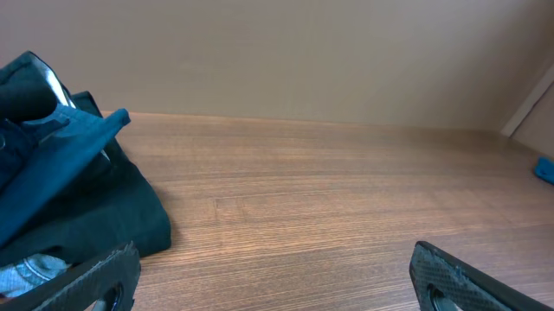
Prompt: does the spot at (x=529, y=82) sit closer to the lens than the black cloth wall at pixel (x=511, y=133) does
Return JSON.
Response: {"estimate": null}

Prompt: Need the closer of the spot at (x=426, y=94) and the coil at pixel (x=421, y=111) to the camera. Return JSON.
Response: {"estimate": null}

Prompt: How far does the camera sit from the spot at (x=144, y=293)? I need it in meters. Return JSON.
Response: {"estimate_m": 0.251}

Prompt: From where the camera is, is the spot at (x=241, y=212) the more distant one compared to the spot at (x=244, y=182)? Return JSON.
Response: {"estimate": false}

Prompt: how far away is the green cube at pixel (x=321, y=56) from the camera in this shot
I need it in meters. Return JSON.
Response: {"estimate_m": null}

Prompt: At which pixel can you see a plain tan wall, and how far away, in meters? Return JSON.
Response: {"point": [302, 61], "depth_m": 0.601}

